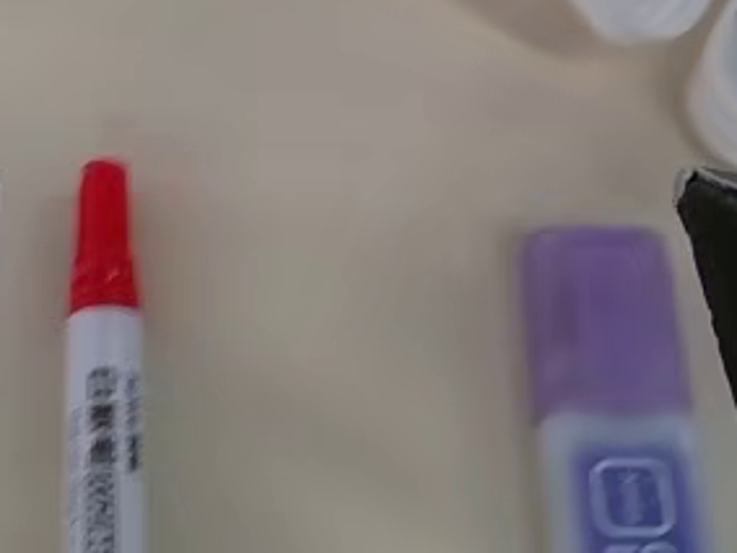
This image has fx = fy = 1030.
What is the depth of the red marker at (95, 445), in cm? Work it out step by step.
Actual span ≈ 1.2 cm
Opposite edges: (68, 445), (141, 445)
Span in the image = 141 − 68 = 73 px
Depth = focal length × actual span / span in the image = 1030 × 1.2 / 73 = 16.9 cm
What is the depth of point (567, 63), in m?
0.21
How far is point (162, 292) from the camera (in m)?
0.20
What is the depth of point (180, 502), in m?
0.18
